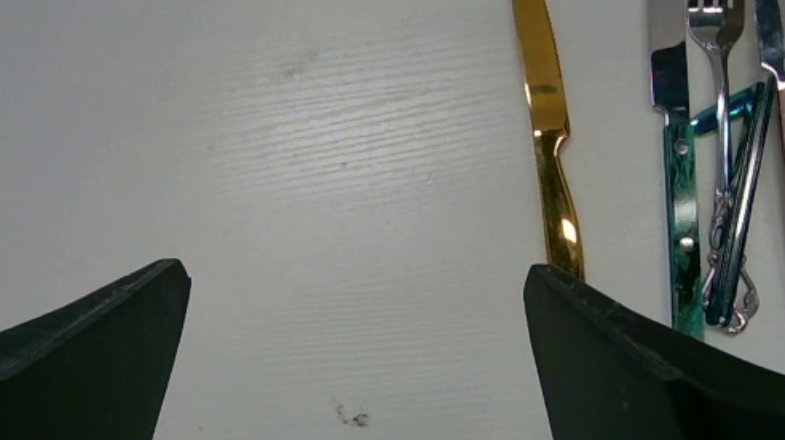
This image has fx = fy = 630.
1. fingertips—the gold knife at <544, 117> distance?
0.194 m.
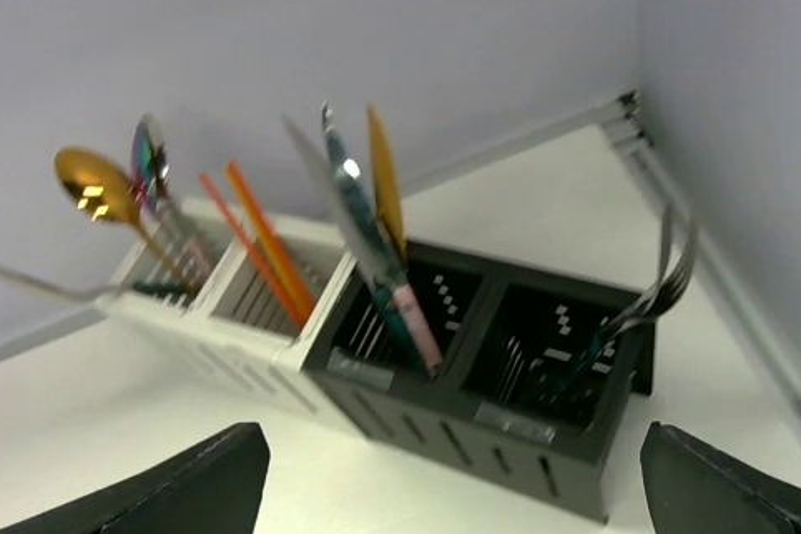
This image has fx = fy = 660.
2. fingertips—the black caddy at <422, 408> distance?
0.224 m.
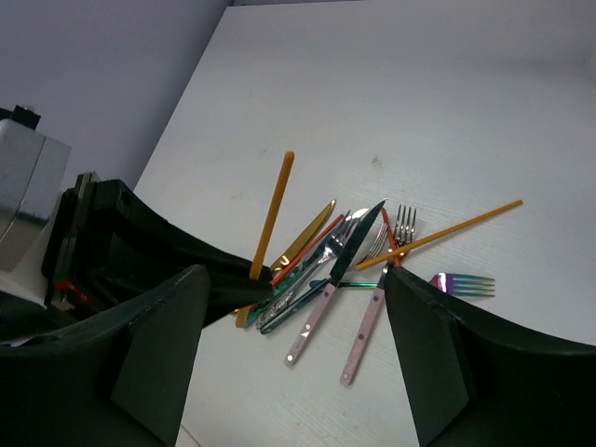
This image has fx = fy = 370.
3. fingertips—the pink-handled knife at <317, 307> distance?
0.309 m.
